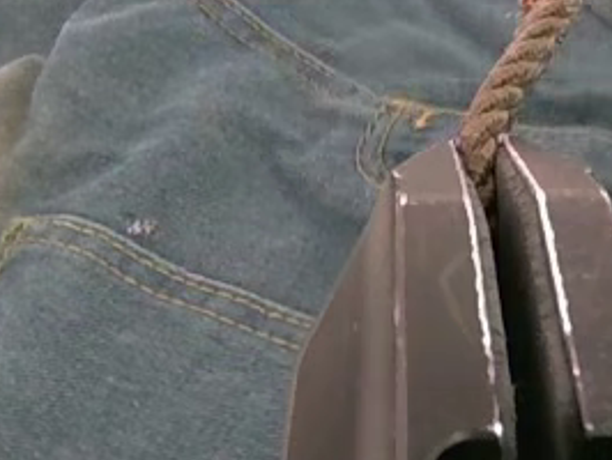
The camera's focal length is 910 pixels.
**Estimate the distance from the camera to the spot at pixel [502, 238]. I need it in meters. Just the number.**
0.080

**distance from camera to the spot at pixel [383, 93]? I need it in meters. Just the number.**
0.252

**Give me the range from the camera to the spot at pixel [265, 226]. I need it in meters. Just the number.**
0.225

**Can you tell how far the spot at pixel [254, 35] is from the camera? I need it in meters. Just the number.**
0.274

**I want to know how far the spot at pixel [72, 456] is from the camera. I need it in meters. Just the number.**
0.191

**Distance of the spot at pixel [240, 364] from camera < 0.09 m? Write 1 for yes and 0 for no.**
0

